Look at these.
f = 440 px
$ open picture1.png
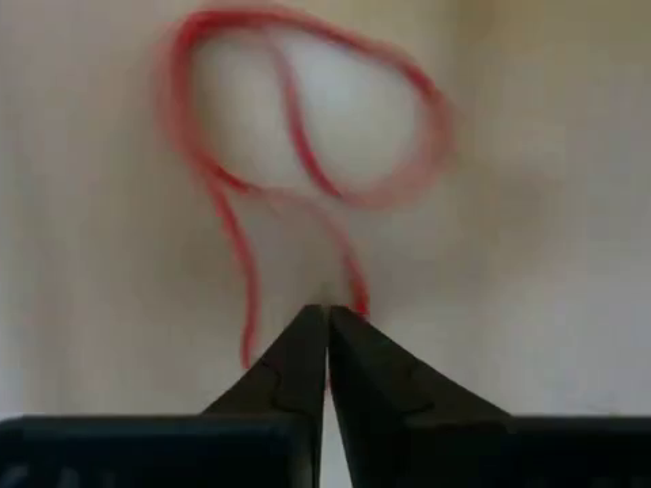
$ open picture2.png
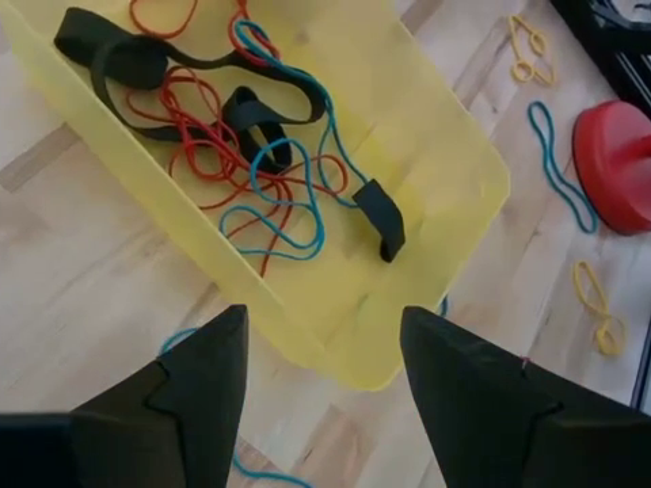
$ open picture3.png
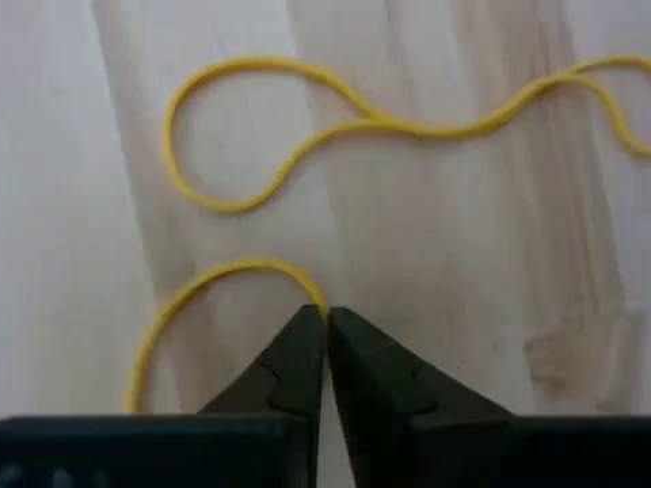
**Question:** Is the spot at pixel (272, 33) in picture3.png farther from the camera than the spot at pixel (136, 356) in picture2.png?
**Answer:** No

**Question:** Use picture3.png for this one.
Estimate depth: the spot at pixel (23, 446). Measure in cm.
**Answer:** 3.2

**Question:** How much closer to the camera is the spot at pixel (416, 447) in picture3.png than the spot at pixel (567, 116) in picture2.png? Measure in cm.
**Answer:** 43.0

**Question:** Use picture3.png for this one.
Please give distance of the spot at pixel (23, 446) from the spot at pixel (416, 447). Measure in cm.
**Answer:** 4.2

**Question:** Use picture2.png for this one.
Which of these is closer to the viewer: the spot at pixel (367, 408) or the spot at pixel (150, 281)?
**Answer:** spot at pixel (150, 281)

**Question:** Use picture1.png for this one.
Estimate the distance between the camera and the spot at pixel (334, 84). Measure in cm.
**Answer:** 9.8

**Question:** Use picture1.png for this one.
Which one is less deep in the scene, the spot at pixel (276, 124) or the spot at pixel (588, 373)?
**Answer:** spot at pixel (276, 124)

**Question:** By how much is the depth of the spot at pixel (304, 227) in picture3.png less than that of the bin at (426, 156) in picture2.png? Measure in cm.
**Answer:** 22.2

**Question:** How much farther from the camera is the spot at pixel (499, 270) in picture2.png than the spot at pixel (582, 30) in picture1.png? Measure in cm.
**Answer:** 26.3

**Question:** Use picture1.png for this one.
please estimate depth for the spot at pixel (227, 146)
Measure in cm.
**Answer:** 9.5

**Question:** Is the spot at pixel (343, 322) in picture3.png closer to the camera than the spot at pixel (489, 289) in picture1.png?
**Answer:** Yes

